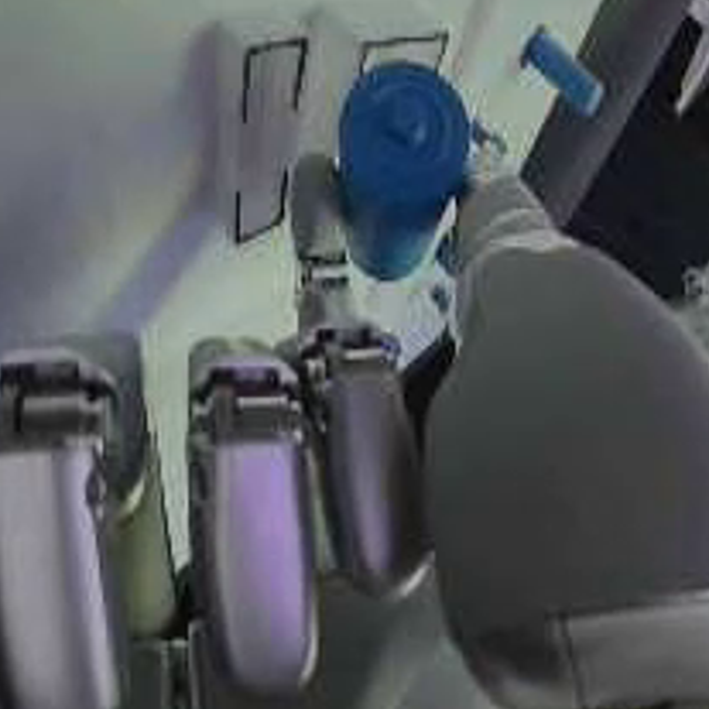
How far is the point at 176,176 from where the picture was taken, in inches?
4.9 in
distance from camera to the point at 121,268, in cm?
13.1 cm
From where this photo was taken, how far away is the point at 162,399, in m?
0.187 m
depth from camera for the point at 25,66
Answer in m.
0.076 m
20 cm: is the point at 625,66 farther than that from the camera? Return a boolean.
True
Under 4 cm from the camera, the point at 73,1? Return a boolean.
False
